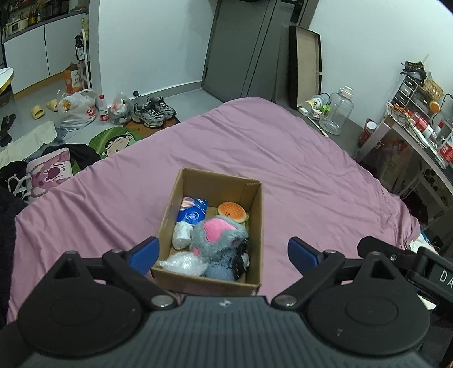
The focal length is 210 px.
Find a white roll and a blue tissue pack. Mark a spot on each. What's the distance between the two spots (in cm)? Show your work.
White roll: pixel (181, 233), depth ≈ 34.8 cm
Blue tissue pack: pixel (192, 212), depth ≈ 40.2 cm
Gap across the image ≈ 3.4 cm
Depth gap = 40.2 − 34.8 = 5.4 cm
Straight-line distance = √(gap across the image² + depth gap²) = √(3.4² + 5.4²) = 6.4 cm
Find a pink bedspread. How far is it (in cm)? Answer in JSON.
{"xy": [311, 175], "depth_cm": 57.3}
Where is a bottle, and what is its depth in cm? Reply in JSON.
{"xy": [103, 109], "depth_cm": 115.7}
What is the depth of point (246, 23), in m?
1.148
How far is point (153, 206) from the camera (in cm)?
42.4
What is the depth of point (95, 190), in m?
0.412
